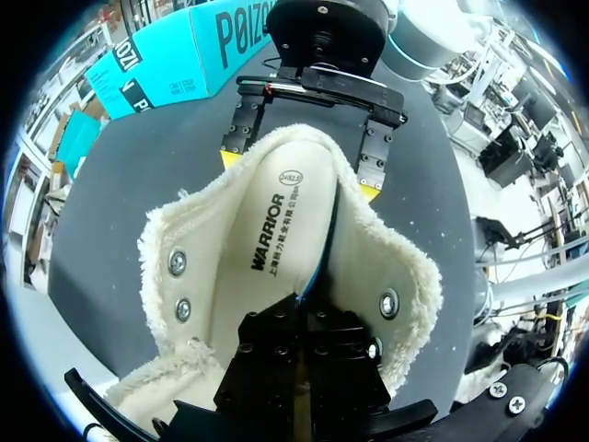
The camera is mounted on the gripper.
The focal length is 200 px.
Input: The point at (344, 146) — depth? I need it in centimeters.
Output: I'd say 19.5 centimeters.
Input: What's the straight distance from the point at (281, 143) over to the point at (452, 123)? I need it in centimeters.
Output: Roughly 195.1 centimeters in a straight line.
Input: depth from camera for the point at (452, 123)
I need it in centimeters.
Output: About 117.3 centimeters.
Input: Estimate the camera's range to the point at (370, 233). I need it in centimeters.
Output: Close to 7.9 centimeters.
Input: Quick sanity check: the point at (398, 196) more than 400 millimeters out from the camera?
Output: no
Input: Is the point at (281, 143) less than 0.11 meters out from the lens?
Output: no
